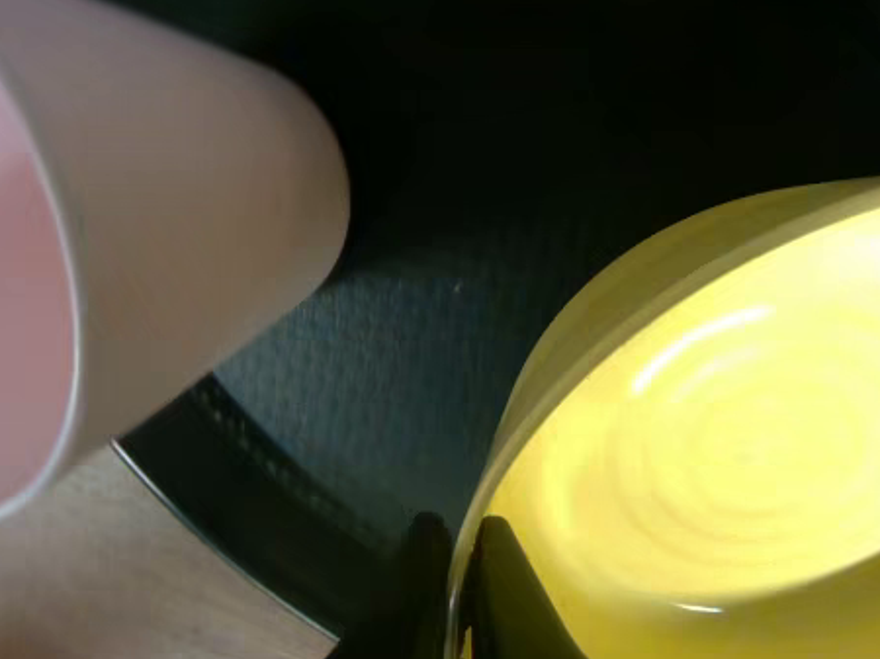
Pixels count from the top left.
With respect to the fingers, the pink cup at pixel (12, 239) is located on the left.
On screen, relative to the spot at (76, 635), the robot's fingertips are higher.
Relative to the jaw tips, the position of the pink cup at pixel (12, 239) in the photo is higher.
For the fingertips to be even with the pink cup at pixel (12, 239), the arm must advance 3.4 cm.
